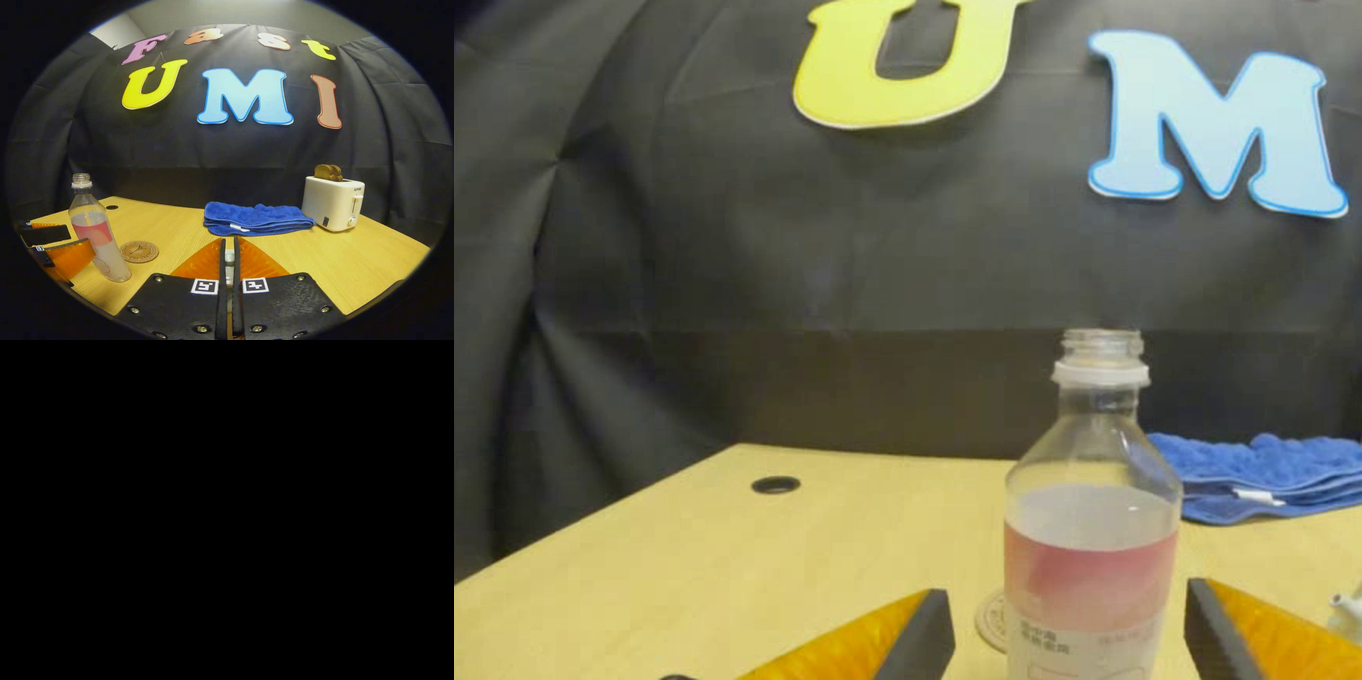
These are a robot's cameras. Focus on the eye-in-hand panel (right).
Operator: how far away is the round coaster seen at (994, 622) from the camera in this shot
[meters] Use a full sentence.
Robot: The estimated depth of the round coaster seen at (994, 622) from the camera is 0.262 m.
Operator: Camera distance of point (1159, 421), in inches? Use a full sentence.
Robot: From where the picture was taken, point (1159, 421) is about 21.5 in away.
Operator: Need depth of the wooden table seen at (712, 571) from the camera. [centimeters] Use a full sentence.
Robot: From where the picture was taken, the wooden table seen at (712, 571) is about 34.2 cm away.
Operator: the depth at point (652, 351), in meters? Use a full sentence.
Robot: The depth of point (652, 351) is 0.701 m.
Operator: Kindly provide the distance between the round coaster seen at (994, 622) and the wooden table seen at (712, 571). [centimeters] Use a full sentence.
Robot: A string stretched from the round coaster seen at (994, 622) to the wooden table seen at (712, 571) would measure 22.9 cm.
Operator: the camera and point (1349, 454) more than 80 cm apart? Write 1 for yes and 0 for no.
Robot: 0
